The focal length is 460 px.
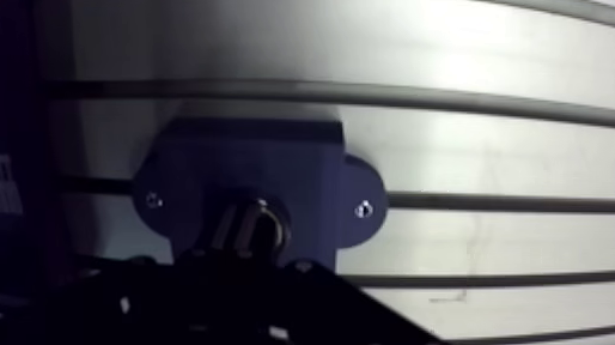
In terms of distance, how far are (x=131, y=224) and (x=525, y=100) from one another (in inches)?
8.02

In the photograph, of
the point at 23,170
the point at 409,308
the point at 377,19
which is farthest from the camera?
the point at 409,308

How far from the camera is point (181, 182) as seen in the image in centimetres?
18.2

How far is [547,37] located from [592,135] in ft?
0.189

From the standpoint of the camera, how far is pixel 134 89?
197 millimetres

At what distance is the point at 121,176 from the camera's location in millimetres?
212

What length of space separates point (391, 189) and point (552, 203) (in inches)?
3.50

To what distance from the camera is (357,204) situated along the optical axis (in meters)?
0.203

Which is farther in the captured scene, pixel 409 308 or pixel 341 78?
pixel 409 308

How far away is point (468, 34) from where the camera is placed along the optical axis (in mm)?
177

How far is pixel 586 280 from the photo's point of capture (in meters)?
0.236

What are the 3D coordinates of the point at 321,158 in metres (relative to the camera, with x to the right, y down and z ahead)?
(0.005, -0.005, 0.177)

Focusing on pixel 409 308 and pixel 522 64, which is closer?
pixel 522 64

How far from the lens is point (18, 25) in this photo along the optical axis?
0.168m

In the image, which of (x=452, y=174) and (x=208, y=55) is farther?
(x=452, y=174)

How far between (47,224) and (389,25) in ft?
0.620

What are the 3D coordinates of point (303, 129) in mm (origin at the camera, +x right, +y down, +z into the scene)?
(-2, -17, 186)

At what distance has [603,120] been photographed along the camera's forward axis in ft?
0.638

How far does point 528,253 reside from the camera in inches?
8.84

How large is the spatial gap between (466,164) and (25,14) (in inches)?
8.43

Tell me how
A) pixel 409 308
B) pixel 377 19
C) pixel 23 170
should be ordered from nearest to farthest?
pixel 377 19
pixel 23 170
pixel 409 308

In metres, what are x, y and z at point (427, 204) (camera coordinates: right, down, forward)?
(0.058, 0.015, 0.217)

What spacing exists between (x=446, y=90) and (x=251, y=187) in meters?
0.091
